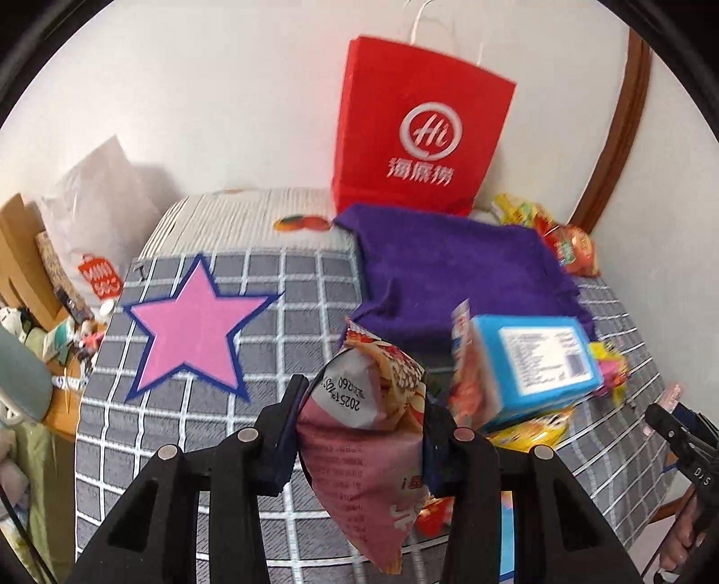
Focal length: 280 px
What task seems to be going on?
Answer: Picking up and moving snack packages
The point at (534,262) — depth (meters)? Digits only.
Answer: 0.379
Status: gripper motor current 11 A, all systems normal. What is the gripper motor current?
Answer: 11 A
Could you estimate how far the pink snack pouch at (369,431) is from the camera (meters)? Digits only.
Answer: 0.081
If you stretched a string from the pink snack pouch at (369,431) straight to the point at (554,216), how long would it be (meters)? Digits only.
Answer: 0.795
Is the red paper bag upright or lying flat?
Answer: The red paper bag is standing upright.
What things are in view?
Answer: Red paper bag, star, purple cloth, snack packs, blue box, white bag
